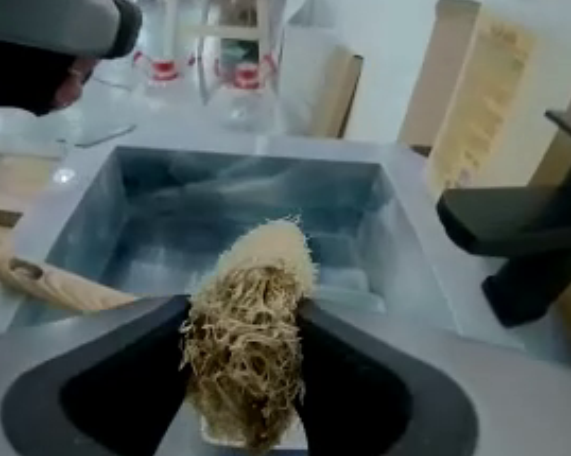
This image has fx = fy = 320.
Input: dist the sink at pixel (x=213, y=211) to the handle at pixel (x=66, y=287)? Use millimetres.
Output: roughly 246 millimetres
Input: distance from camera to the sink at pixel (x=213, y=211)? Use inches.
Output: roughly 17.4 inches
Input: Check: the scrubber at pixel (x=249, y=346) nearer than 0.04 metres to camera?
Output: no
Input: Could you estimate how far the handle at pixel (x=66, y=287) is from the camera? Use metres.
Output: roughly 0.217 metres
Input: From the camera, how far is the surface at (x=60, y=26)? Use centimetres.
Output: roughly 8.2 centimetres
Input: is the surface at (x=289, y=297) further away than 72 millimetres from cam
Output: yes
